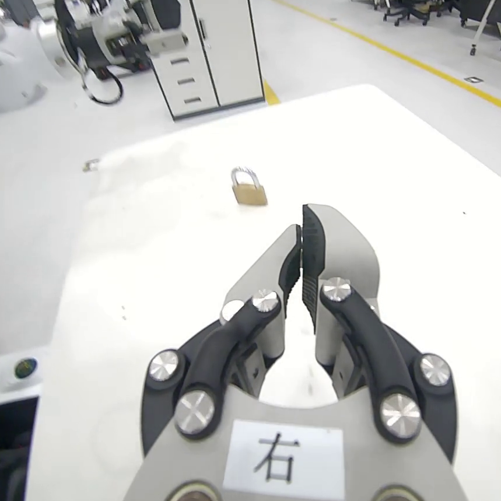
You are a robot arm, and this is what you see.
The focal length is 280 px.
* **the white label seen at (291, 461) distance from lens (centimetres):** 5.0
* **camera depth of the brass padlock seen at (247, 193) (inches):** 15.1
